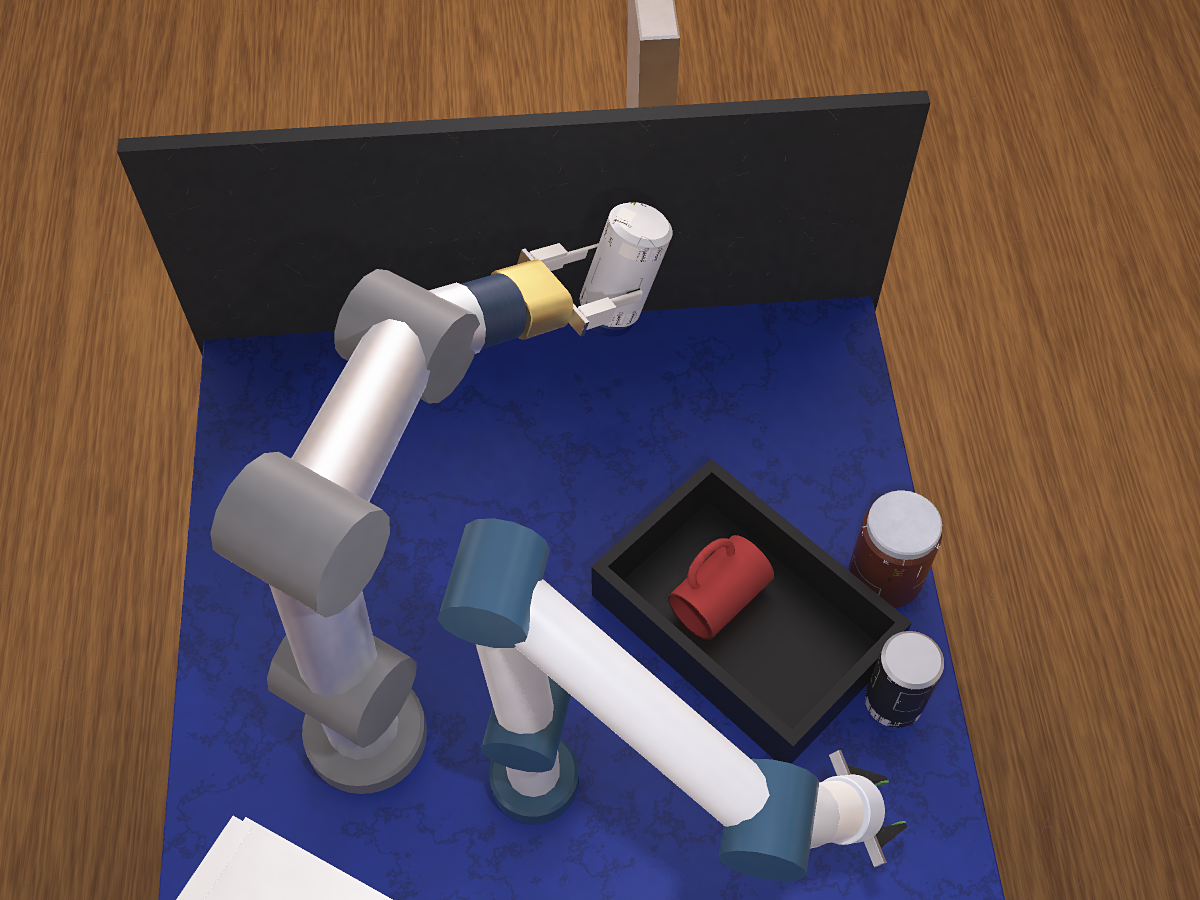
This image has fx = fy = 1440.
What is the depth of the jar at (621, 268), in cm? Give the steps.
Physical size ≈ 7.1 cm
Edge pixels: (594, 257), (653, 281)
Size in the image = √((653 - 594)² + (281 - 257)²) = 64 px
Depth = focal length × physical size / size in the image = 1440 × 7.1 / 64 = 159.8 cm
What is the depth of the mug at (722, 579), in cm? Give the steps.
Physical size ≈ 12.5 cm
Edge pixels: (680, 620), (756, 547)
Size in the image = √((756 - 680)² + (620 - 547)²) = 105 px
Depth = focal length × physical size / size in the image = 1440 × 12.5 / 105 = 171.4 cm
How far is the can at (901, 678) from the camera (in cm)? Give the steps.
Physical size ≈ 6.3 cm
Edge pixels: (876, 665), (931, 693)
Size in the image = √((931 - 876)² + (693 - 665)²) = 62 px
Depth = focal length × physical size / size in the image = 1440 × 6.3 / 62 = 146.3 cm
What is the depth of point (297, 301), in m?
1.826
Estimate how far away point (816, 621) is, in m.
1.663
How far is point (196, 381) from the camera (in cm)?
269.1
